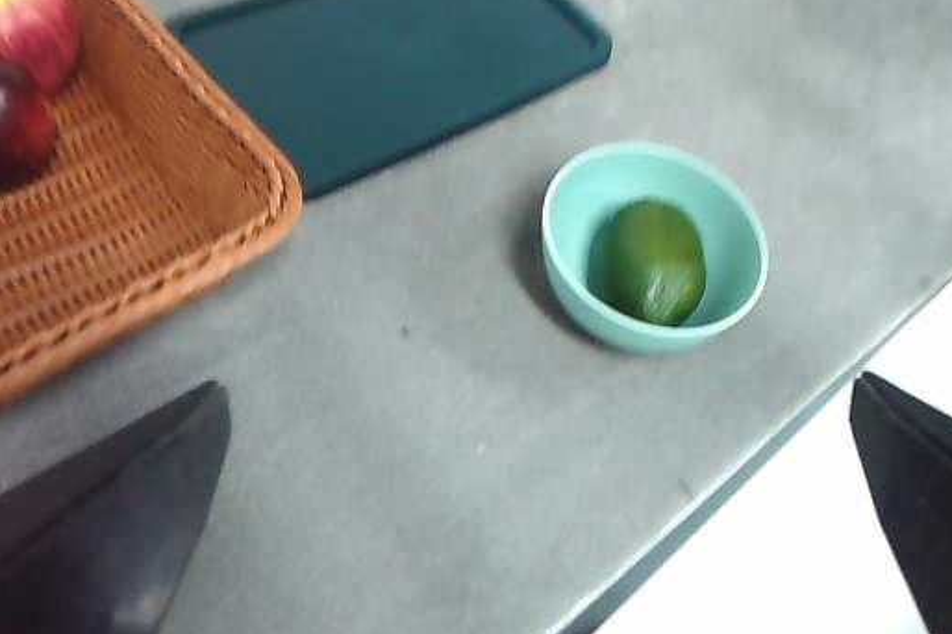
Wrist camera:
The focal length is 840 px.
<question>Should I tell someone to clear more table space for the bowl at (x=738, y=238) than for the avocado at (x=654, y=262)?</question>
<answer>yes</answer>
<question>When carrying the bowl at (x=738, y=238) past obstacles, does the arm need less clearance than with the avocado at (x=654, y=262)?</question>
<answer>no</answer>
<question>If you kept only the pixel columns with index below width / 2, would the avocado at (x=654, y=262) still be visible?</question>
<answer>no</answer>
